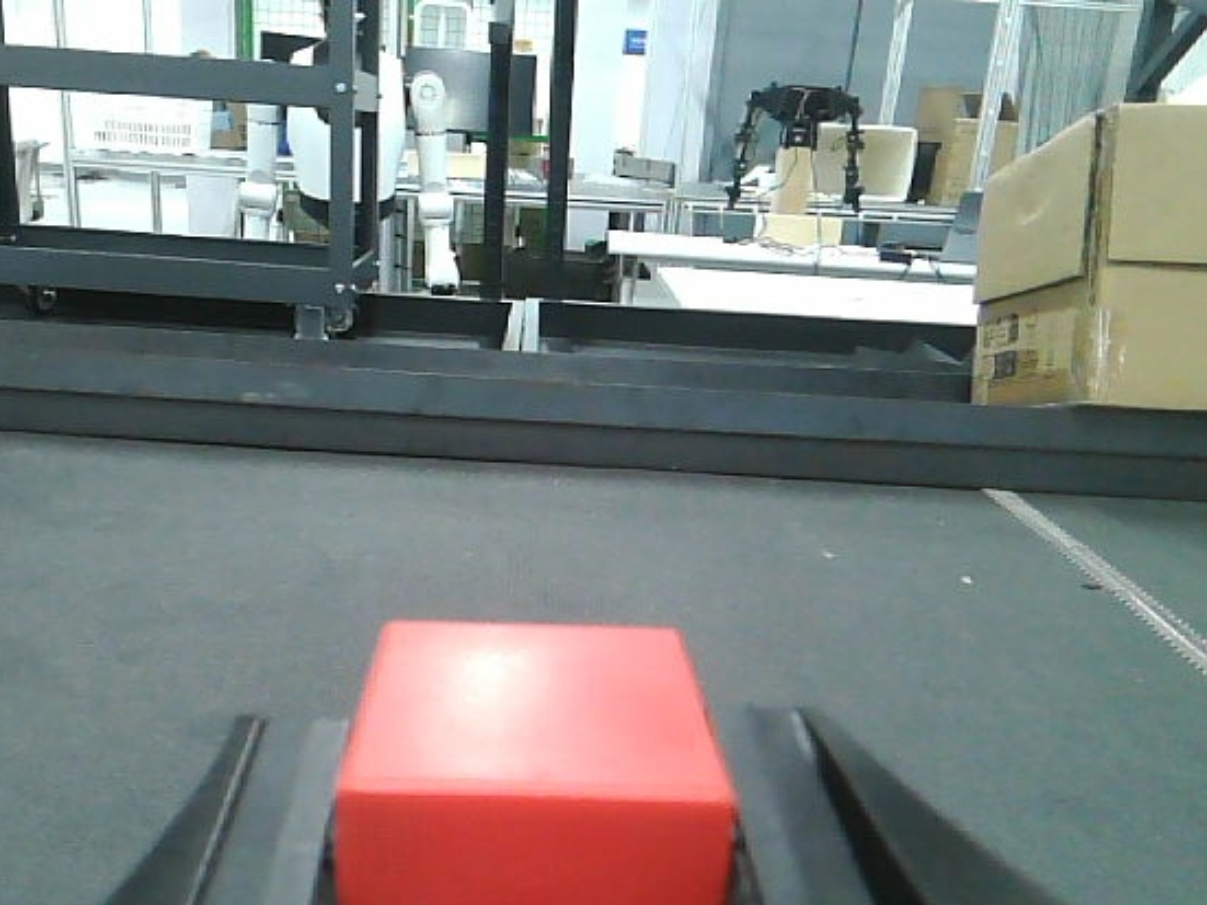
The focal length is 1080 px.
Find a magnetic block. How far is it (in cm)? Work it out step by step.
Pixel: (533, 809)
Opposite edges: (334, 835), (734, 835)
Span in pixels = 734 - 334 = 400 px
True span: about 3.2 cm
Distance from the camera = focal length * true span / span in pixels = 1080 * 3.2 / 400 = 8.6 cm
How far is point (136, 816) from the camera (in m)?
0.487
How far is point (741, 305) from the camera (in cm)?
226.1
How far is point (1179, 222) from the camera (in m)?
0.928
